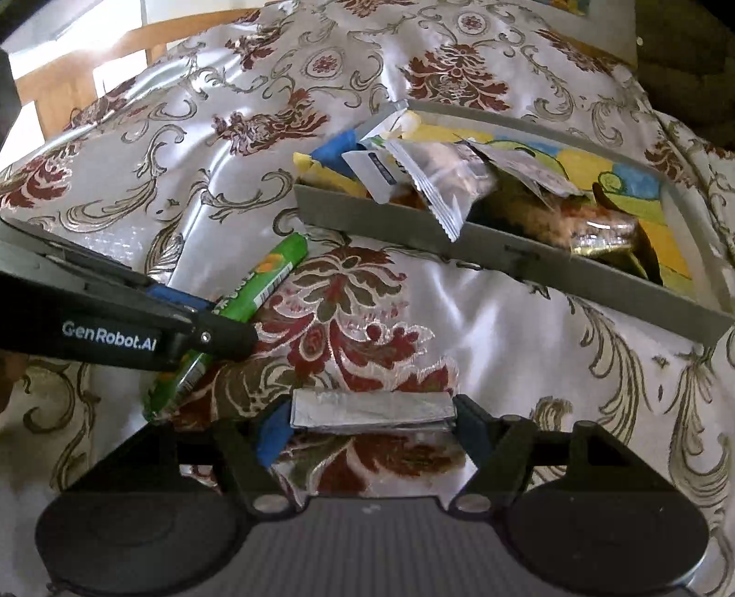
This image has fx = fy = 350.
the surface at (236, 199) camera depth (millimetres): 251
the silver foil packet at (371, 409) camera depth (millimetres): 131
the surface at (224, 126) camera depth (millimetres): 339
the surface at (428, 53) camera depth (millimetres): 405
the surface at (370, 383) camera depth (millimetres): 156
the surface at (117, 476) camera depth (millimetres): 51
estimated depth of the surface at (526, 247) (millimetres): 184
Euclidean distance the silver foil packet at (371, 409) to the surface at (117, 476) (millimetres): 97
